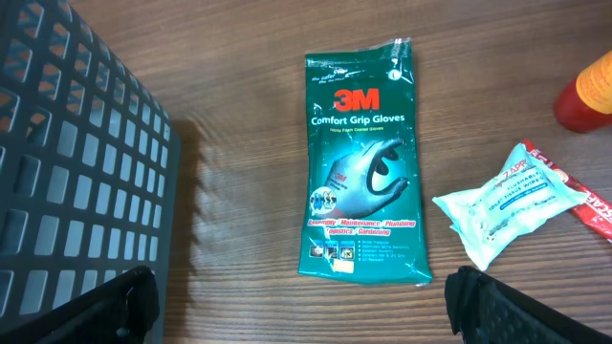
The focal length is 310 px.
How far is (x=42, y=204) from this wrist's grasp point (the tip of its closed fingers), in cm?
21.8

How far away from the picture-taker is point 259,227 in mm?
379

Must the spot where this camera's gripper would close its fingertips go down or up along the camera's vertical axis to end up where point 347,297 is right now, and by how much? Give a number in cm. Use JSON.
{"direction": "down", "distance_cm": 10.2}

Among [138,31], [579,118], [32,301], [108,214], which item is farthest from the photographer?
[138,31]

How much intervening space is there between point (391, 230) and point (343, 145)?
0.113 metres

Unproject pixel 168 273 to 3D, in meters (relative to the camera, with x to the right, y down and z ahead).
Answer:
(-0.172, 0.125, 0.383)

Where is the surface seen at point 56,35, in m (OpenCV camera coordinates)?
(-0.190, -0.104, 0.233)

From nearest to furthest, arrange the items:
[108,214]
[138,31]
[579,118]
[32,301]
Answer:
[32,301], [108,214], [579,118], [138,31]

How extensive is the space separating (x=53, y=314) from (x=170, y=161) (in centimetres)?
35.5

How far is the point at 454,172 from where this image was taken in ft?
1.172

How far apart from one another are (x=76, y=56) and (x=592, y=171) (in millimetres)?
511

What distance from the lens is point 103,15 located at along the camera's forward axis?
551 mm

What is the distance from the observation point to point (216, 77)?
0.462 metres

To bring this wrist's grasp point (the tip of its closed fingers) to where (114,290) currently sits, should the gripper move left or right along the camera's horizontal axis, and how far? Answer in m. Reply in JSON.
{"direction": "left", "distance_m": 0.047}

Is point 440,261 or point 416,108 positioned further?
point 416,108

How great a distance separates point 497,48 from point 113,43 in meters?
0.594

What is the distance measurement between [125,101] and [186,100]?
0.155 m

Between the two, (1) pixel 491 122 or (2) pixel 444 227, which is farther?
(1) pixel 491 122

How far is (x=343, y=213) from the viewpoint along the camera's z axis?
0.347m

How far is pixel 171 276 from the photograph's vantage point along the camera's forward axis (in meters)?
0.381

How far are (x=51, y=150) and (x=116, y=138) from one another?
70 mm

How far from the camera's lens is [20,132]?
0.200m

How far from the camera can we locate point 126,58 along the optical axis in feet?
1.667

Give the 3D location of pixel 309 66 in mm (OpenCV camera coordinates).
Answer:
(3, -144, 418)

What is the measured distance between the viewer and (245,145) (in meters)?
0.417

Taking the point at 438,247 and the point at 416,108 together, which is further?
the point at 416,108

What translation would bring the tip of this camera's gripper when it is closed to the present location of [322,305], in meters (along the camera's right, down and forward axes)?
(0.018, 0.112, 0.245)
